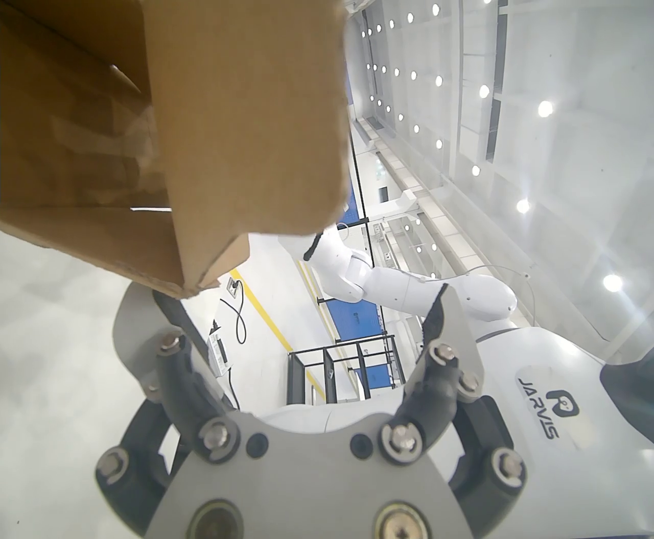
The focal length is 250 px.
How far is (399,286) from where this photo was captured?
1.637 ft

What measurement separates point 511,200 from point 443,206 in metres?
1.67

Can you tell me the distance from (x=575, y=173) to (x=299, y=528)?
4.76 m

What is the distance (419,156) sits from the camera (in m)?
5.95

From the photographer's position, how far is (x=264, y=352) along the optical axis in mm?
2075

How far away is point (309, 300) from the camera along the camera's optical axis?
3886 millimetres

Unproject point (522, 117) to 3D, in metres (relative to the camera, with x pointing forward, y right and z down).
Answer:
(3.377, 3.120, -2.334)

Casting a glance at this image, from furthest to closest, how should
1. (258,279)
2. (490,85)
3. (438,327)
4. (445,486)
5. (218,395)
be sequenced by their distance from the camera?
(490,85), (258,279), (438,327), (218,395), (445,486)

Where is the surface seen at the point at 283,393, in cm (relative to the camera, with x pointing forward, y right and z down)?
(222.7, -26.8, 109.4)

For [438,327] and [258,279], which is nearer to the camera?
[438,327]

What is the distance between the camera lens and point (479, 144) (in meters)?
4.30

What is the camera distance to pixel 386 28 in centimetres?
521.2

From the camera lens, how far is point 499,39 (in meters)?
3.23

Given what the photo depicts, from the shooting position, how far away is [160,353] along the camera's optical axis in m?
0.08

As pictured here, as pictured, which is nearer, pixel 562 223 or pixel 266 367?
pixel 266 367

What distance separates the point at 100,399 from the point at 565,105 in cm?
487.3

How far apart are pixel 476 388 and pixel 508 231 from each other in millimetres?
5518

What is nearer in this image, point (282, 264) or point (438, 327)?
point (438, 327)

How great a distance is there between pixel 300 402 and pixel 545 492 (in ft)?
7.90

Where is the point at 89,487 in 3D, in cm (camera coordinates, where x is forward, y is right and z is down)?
(22.4, -23.2, 22.2)

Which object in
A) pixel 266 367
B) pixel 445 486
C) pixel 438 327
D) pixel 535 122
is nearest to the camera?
pixel 445 486

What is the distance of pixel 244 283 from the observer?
1989mm

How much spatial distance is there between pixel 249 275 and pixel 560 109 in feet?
14.49
